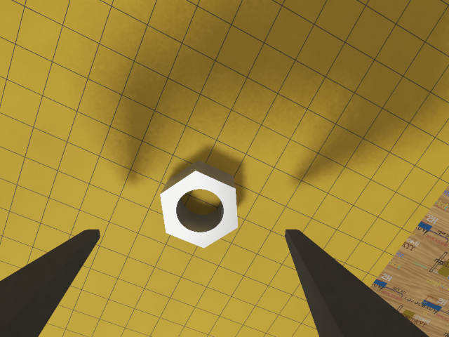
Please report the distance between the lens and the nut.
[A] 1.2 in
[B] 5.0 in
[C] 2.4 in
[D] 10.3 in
[B] 5.0 in
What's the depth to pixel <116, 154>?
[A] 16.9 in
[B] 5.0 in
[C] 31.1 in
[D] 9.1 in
[B] 5.0 in
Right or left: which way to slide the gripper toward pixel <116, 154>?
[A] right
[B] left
[B] left
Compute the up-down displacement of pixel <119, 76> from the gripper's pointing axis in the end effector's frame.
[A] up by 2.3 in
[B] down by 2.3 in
[A] up by 2.3 in
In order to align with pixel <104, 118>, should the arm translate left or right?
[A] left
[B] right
[A] left
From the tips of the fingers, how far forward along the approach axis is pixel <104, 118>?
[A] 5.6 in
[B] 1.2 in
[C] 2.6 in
[B] 1.2 in
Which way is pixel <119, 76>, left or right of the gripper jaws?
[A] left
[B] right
[A] left
